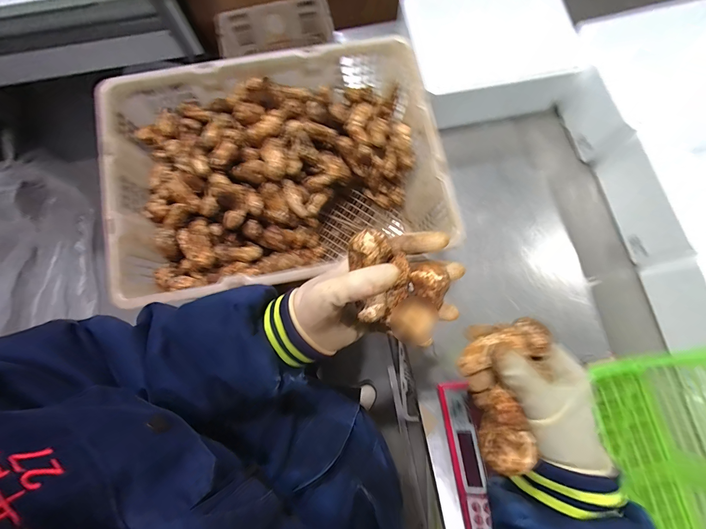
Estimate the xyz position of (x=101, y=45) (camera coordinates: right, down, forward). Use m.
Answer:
(-1.105, -0.963, 1.329)

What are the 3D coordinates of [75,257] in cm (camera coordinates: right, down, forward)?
(-119.1, -3.1, 129.4)

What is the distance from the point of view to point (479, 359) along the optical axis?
0.804 feet

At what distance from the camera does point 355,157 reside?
19.90 inches

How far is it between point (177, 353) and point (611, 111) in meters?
0.774

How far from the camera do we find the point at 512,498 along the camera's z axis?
236mm

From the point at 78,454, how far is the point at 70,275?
5.110 feet

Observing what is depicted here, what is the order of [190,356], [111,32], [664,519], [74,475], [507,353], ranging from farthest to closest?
1. [111,32]
2. [664,519]
3. [190,356]
4. [507,353]
5. [74,475]

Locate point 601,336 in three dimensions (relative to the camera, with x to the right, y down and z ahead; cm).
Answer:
(46.4, 13.5, 56.5)

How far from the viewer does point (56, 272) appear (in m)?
1.278

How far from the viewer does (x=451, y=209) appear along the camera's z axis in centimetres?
43.4

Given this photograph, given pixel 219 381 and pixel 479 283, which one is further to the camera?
pixel 479 283

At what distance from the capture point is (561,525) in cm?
20.8

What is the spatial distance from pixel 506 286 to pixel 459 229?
10.92 inches

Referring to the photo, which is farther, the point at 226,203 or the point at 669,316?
the point at 669,316

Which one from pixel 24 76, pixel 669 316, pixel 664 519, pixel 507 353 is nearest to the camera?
pixel 507 353

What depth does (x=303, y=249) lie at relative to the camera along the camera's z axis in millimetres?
552

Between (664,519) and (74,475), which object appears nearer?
(74,475)

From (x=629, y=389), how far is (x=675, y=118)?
1.811ft

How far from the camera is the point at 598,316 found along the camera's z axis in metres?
0.576

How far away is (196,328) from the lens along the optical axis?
25.0 cm

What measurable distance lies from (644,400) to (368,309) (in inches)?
19.23

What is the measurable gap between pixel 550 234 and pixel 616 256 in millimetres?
150
